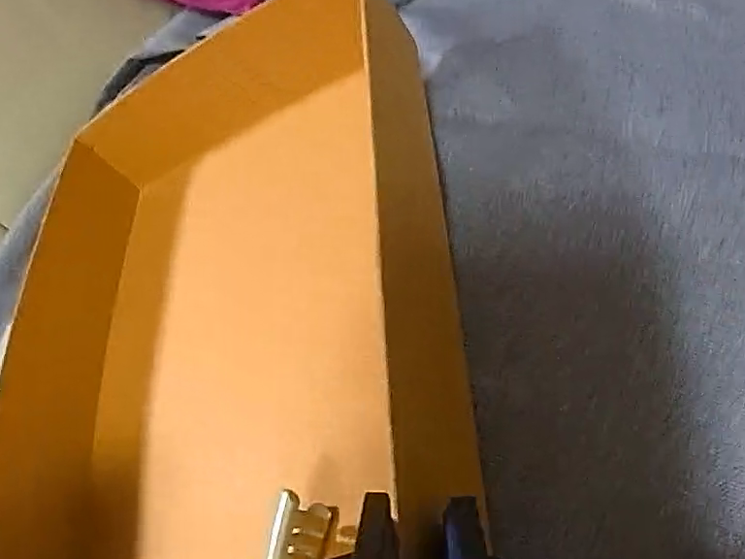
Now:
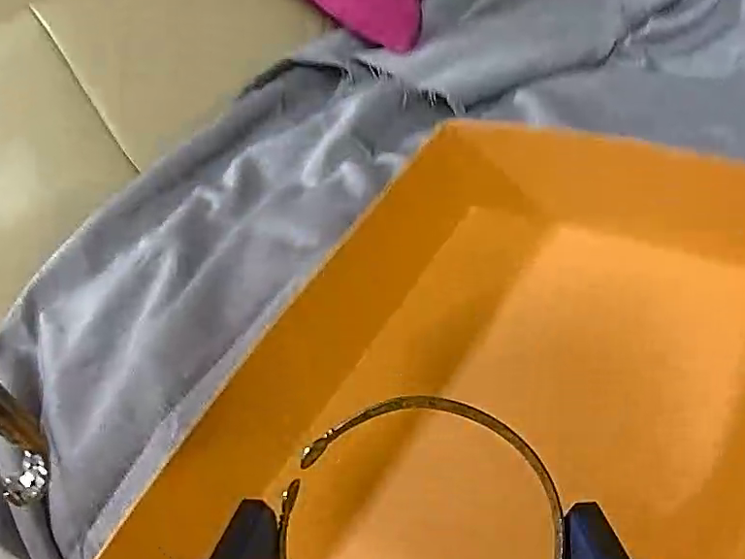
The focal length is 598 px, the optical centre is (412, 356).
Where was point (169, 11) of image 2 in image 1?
[1, 49]
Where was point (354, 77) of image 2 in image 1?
hidden
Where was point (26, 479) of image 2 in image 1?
out of view
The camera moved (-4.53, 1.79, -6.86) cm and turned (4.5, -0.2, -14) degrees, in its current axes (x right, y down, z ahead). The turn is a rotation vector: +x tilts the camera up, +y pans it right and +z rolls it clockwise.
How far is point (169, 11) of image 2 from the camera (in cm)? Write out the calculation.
Same point in image 1: (1, 49)
Lens distortion: too large to triangulate
Estimated depth ≈ 44.0 cm
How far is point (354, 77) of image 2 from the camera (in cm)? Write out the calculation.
Same point in image 1: hidden, so can't triangulate
Estimated depth ≈ 46.1 cm
